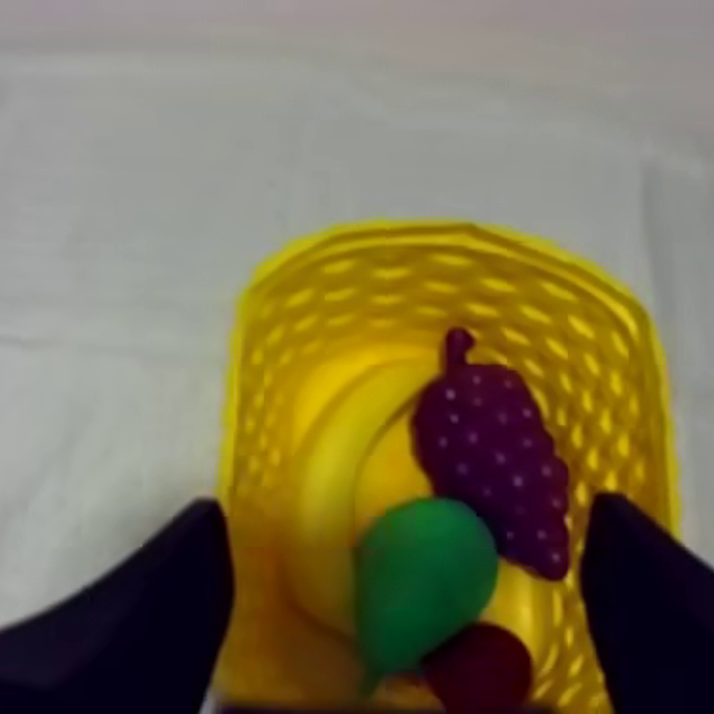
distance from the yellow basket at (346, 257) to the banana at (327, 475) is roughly 10.9cm
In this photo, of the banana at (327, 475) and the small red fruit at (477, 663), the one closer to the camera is the small red fruit.
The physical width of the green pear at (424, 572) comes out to 5.8cm.
